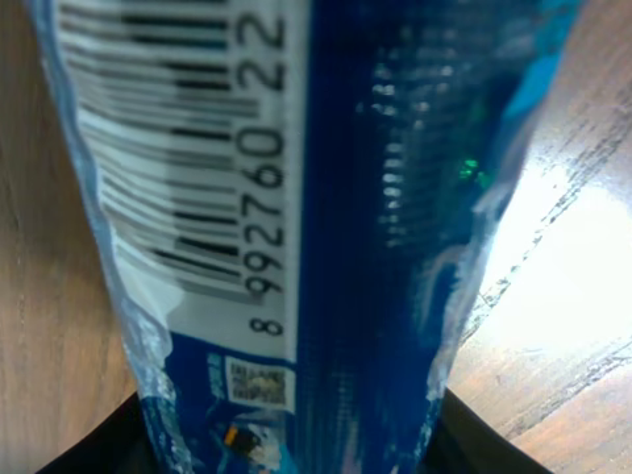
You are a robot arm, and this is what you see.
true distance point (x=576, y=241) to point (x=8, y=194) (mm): 105
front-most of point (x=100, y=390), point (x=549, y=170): point (x=549, y=170)
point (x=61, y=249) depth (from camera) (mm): 86
